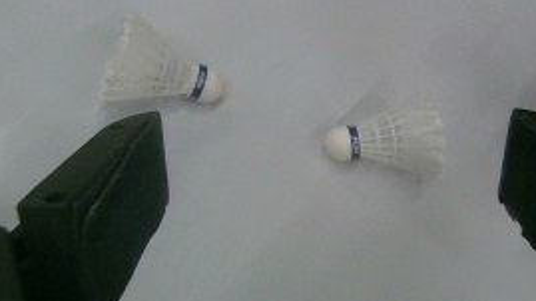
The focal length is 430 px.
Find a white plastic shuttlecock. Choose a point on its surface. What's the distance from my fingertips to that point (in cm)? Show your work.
Where the fingertips would meet: at (328, 136), depth ≈ 11.4 cm
White plastic shuttlecock: at (397, 140), depth ≈ 30.3 cm
Forward = object depth - fingertip depth = 30.3 - 11.4 = 18.9 cm
Right of the fingertips ≈ 6.5 cm
Down from the fingertips ≈ 1.5 cm
Distance = sqrt(forward^2 + right^2 + down^2) = sqrt(18.9^2 + 6.5^2 + 1.5^2) = 20.0 cm
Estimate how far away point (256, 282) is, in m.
0.271
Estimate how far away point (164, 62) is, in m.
0.279
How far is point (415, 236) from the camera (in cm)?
31.6
